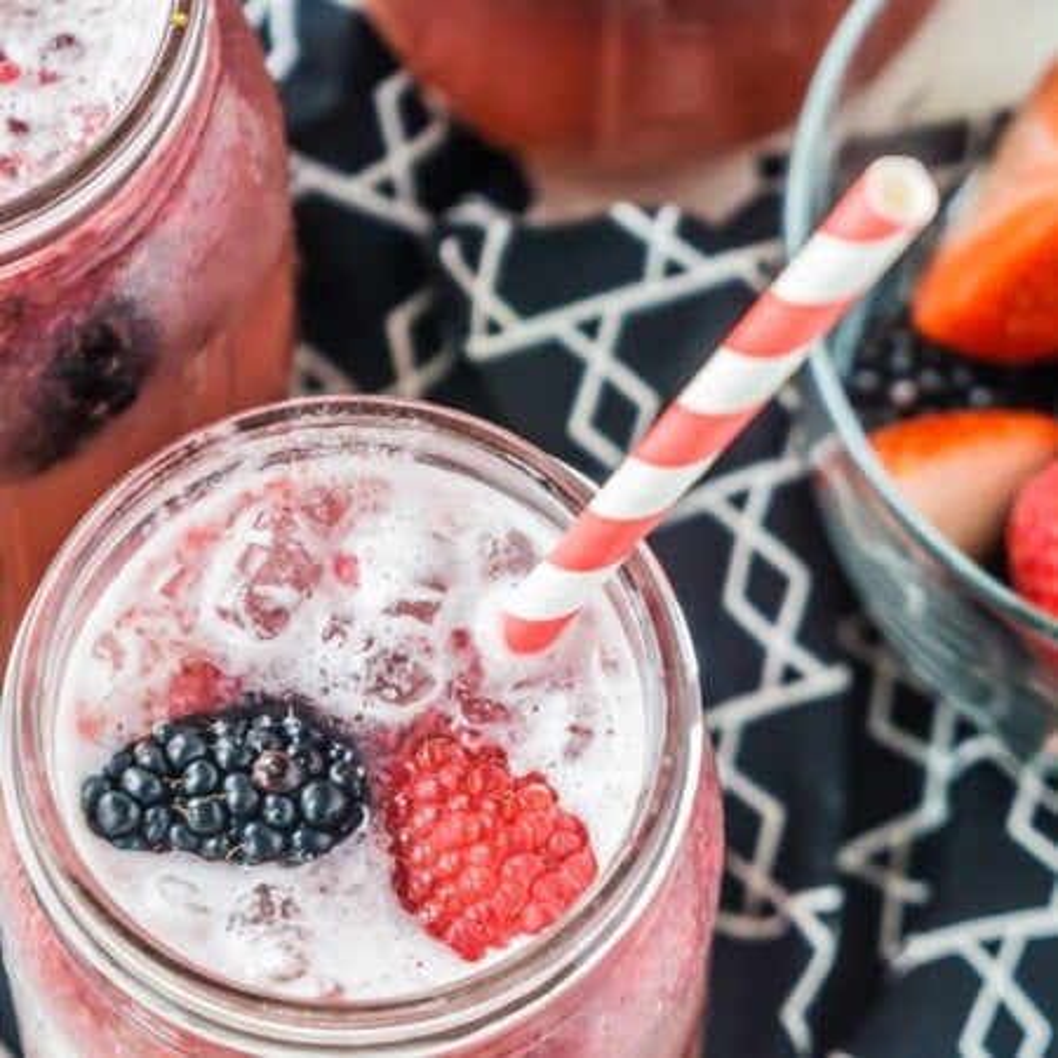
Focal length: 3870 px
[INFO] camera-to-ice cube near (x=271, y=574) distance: 420 mm
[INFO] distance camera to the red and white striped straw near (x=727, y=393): 375 mm
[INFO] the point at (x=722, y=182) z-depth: 549 mm
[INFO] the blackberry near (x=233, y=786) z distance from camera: 398 mm
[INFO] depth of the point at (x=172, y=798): 399 mm
